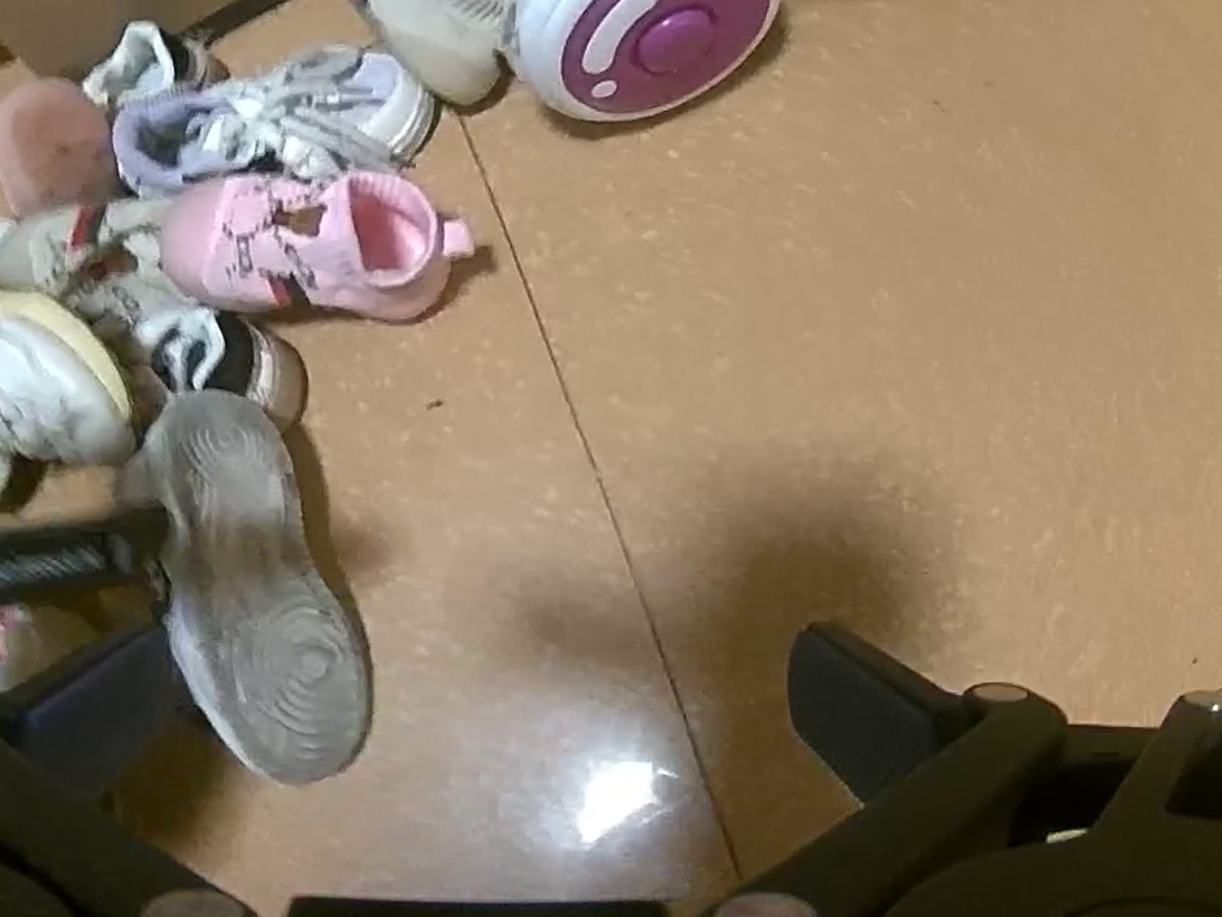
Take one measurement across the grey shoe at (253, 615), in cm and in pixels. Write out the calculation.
Real size: about 17.1 cm
Edges: (170, 401), (317, 779)
Size in the image = sqrt((317 - 170)^2 + (779 - 401)^2) = 406 px
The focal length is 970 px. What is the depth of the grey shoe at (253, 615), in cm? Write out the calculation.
Distance = focal length * real size / size in the image = 970 * 17.1 / 406 = 40.9 cm
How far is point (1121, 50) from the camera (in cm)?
42.4
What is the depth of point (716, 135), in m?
0.46
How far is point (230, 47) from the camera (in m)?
0.55
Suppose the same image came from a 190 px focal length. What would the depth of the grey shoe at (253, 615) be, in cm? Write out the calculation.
Distance = focal length * real size / size in the image = 190 * 17.1 / 406 = 8.0 cm
